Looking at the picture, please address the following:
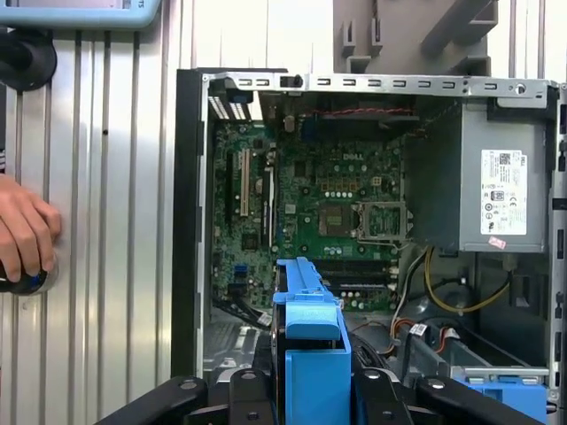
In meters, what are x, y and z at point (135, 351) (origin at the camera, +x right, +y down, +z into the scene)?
(-0.202, 0.184, 0.479)

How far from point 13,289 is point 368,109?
1.549 ft

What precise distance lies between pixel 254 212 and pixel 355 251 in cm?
14.2

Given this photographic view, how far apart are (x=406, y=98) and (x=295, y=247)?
0.748 feet

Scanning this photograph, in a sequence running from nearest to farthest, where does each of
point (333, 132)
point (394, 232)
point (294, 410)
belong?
point (294, 410) < point (333, 132) < point (394, 232)

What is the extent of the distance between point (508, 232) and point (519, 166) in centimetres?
6.2

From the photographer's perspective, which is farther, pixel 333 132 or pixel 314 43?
pixel 314 43

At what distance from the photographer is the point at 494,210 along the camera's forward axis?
12.58 inches

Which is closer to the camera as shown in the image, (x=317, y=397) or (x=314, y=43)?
(x=317, y=397)

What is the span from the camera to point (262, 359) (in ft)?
0.439

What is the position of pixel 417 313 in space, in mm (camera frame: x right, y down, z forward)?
(180, 128, 463)

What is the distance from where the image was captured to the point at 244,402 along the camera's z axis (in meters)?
0.096

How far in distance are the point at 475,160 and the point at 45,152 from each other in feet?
1.744

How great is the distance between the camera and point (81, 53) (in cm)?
48.2

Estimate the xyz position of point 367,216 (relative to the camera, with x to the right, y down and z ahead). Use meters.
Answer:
(0.110, -0.002, 0.455)

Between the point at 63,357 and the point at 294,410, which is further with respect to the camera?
the point at 63,357

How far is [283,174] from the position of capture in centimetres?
46.2

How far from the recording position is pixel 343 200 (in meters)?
0.460

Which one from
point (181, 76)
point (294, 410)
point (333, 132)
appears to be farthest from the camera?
point (333, 132)

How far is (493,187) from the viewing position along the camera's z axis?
0.320 m

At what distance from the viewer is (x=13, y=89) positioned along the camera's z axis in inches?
18.97

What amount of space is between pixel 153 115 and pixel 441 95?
1.192ft

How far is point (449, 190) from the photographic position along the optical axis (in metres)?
0.342
